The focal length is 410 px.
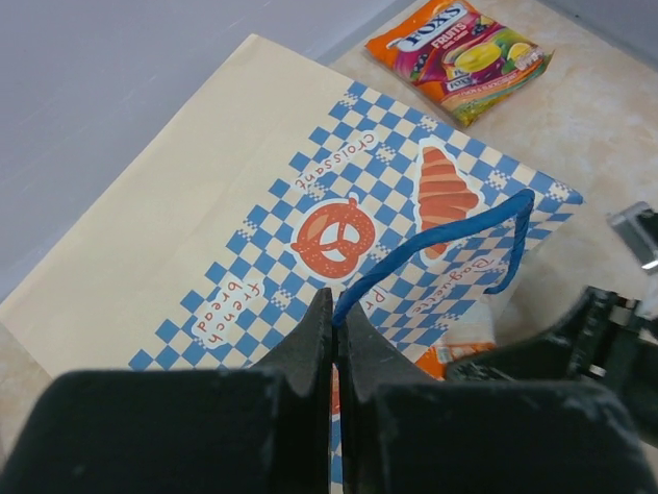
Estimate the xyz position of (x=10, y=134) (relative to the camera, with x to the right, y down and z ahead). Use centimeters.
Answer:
(-28.3, -10.0, 36.3)

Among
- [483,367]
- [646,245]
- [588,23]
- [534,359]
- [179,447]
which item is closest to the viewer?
[179,447]

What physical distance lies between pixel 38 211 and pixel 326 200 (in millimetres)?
362

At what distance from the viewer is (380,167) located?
24.1cm

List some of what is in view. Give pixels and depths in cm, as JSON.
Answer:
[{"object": "paper bag", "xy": [248, 196], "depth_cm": 26.3}]

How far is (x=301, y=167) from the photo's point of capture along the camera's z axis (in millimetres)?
257

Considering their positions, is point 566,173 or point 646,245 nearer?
point 646,245

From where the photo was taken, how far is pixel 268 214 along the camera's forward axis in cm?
25.5

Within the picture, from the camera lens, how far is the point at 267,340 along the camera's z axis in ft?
0.762

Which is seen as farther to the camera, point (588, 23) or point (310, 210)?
point (588, 23)

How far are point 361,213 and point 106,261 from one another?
168 mm

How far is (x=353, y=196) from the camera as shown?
0.239m

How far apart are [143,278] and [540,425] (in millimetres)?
262

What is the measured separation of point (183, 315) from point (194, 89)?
30.2 cm

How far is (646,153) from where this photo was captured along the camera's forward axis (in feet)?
1.290

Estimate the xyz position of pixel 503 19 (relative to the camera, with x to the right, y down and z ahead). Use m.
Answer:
(0.211, -0.275, 0.483)

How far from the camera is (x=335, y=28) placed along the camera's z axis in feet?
1.666

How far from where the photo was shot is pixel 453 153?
244 millimetres
